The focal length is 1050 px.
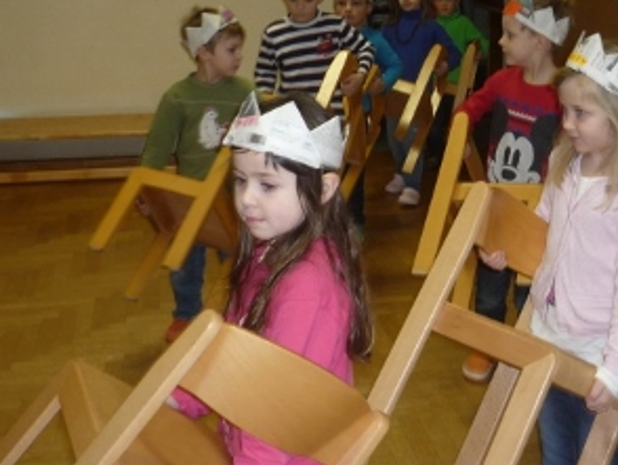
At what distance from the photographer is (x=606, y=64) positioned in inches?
76.7

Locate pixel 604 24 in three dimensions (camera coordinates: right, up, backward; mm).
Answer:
(1556, 1096, -5405)

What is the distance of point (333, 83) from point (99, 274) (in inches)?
58.3

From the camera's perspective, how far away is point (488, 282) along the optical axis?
3177 mm

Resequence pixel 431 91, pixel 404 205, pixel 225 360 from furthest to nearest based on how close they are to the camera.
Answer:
pixel 404 205
pixel 431 91
pixel 225 360

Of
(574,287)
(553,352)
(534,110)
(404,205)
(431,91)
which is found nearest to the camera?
(553,352)

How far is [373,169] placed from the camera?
20.3ft

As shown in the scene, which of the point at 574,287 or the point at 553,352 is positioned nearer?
the point at 553,352

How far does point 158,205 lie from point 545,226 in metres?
1.65

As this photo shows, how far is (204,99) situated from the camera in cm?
337

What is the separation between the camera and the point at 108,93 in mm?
6183

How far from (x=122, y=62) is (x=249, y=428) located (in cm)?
513

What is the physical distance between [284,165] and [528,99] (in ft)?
4.91

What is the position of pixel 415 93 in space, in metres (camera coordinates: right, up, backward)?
(0.41, 0.53, -4.01)

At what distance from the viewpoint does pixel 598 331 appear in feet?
6.32

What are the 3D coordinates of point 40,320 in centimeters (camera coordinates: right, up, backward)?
(-96, -31, -389)

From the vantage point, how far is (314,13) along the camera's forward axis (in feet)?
14.1

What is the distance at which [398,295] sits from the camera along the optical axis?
407cm

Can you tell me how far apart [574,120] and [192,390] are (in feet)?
3.38

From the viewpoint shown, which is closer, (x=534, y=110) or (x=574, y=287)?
(x=574, y=287)

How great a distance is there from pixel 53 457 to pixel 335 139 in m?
1.58

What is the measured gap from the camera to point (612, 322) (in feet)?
5.82
